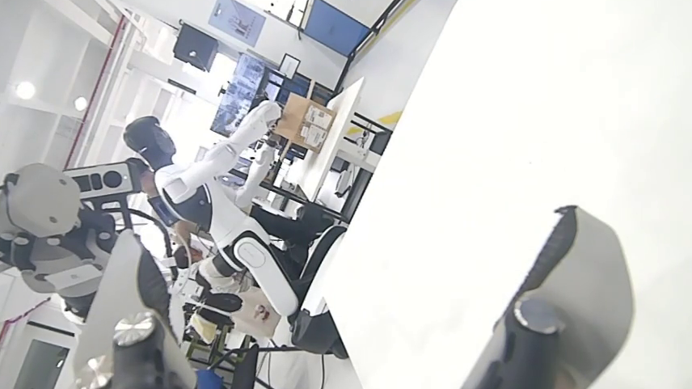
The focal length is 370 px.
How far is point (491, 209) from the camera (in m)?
0.327
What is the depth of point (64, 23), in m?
4.220
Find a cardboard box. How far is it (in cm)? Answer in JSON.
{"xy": [306, 122], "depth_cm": 181.0}
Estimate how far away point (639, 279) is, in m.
0.192
